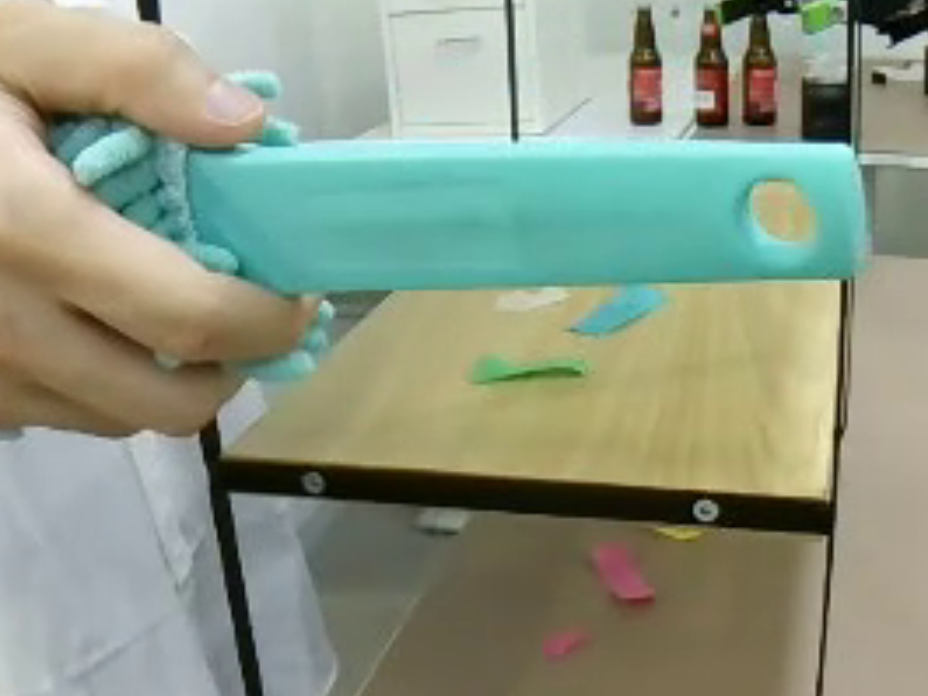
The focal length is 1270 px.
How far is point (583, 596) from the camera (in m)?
0.63
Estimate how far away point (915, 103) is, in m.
2.46
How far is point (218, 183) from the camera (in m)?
0.25
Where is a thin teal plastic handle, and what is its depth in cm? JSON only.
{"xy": [288, 229], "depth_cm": 25.6}
